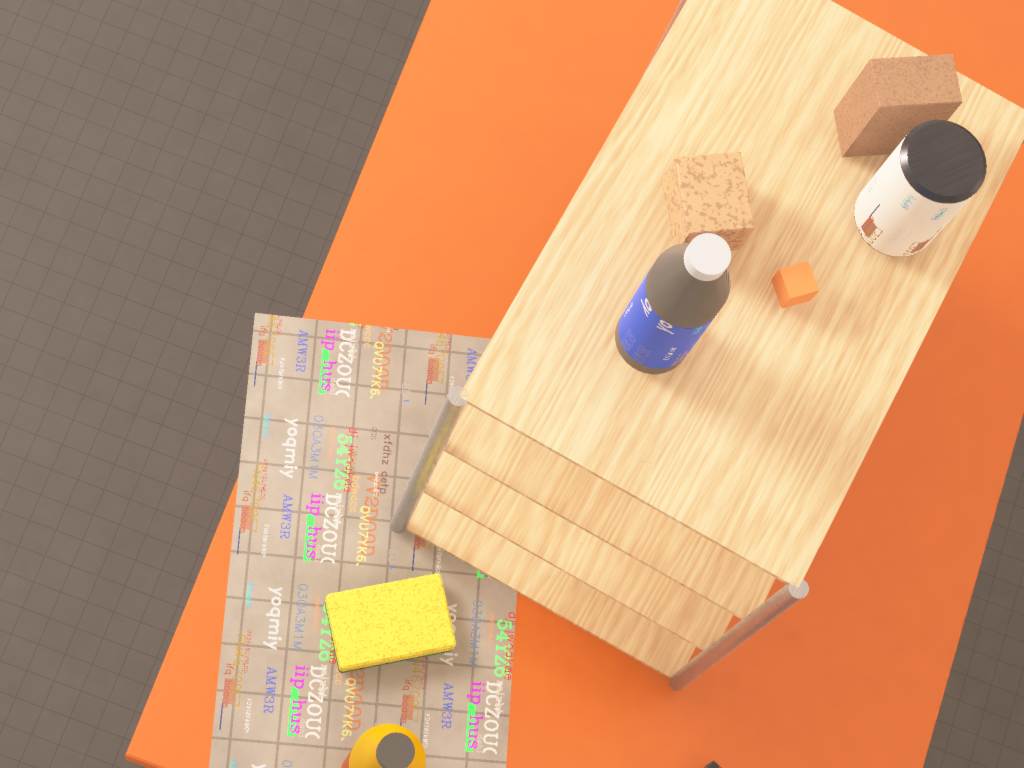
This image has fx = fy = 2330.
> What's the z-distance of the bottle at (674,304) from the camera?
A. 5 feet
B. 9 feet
A.
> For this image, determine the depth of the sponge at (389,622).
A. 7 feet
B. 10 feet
A.
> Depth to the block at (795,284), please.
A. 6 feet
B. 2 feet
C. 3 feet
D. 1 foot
A.
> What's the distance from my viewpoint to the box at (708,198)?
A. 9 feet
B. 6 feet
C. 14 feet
B.
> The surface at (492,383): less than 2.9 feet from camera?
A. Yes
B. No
B.
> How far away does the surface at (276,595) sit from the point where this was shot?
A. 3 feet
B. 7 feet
B.
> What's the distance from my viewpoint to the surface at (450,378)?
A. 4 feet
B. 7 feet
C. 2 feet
B.
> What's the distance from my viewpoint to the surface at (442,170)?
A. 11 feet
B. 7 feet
B.
